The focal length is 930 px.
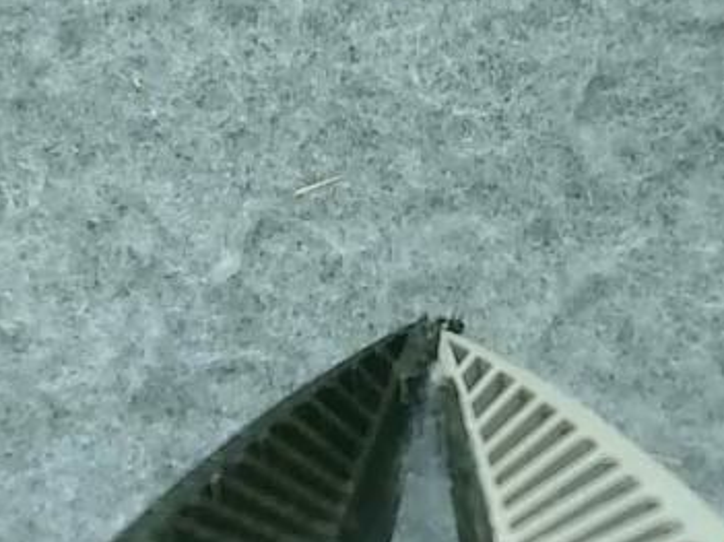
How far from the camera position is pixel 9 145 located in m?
0.161

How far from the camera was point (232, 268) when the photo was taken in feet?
0.488

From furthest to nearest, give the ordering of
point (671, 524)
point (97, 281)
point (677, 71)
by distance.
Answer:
point (97, 281)
point (677, 71)
point (671, 524)

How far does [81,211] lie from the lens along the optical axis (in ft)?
0.513

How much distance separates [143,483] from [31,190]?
51 millimetres

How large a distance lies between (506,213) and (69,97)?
75mm

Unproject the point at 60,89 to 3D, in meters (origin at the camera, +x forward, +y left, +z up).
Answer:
(0.159, 0.050, 0.030)

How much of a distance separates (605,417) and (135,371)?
0.240 feet

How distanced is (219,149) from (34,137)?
33mm

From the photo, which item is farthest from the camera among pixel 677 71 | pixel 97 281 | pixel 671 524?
pixel 97 281

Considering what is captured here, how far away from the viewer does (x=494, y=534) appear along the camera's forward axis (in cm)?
9.1

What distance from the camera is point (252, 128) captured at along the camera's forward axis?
149mm

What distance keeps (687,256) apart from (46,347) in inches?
3.99

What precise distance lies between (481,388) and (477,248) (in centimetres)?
3.4

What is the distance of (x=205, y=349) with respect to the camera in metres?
0.149

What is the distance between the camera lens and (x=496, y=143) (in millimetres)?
139

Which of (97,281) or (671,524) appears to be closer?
(671,524)

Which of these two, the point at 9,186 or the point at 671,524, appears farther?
the point at 9,186

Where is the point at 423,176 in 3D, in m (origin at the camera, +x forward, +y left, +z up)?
(0.142, -0.009, 0.015)

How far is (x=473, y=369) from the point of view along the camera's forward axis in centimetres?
11.5

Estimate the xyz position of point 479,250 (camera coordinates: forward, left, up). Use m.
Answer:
(0.139, -0.018, 0.003)

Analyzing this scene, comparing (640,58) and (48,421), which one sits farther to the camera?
(48,421)

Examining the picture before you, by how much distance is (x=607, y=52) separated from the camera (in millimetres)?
135
